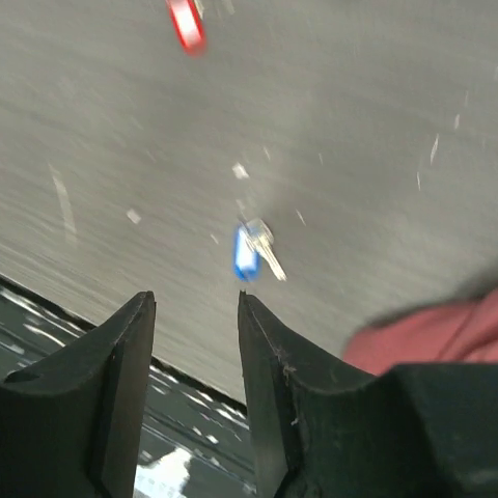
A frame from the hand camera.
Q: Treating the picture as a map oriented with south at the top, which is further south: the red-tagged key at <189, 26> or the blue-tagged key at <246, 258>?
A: the red-tagged key
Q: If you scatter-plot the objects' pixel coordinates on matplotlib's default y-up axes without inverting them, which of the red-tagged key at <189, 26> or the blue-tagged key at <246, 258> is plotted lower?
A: the red-tagged key
